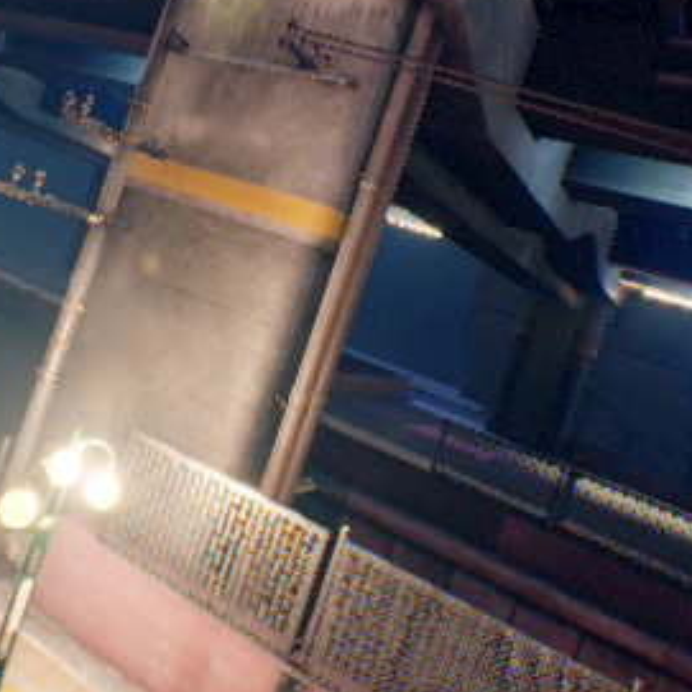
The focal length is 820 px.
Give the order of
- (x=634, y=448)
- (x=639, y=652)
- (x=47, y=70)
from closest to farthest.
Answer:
(x=639, y=652)
(x=47, y=70)
(x=634, y=448)

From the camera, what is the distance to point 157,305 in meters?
10.1

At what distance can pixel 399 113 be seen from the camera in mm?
9711

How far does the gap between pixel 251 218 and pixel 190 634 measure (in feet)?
14.8

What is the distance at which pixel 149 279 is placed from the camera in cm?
1019

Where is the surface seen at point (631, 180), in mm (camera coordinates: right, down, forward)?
(5516, -3486, 17647)

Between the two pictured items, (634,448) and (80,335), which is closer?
(80,335)

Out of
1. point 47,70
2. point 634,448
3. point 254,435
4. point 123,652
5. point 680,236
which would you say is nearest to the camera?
point 123,652

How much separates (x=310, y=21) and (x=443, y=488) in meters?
11.3

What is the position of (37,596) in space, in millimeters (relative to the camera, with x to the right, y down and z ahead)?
(-3313, 2616, 8712)

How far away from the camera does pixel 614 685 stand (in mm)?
6776

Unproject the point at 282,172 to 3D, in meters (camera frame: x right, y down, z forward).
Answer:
(-0.78, -2.08, 9.57)

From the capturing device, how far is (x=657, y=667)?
16.9 meters

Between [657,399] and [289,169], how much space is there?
42.1 m

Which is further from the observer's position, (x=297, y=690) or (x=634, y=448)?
(x=634, y=448)

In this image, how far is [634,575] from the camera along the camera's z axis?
1719cm

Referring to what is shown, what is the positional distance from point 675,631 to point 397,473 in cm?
534

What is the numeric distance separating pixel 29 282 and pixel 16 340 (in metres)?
13.1

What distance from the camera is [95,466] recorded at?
1032 centimetres

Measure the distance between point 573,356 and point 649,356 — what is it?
36.9ft

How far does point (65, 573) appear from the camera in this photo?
8609 millimetres

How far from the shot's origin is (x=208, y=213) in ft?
32.6
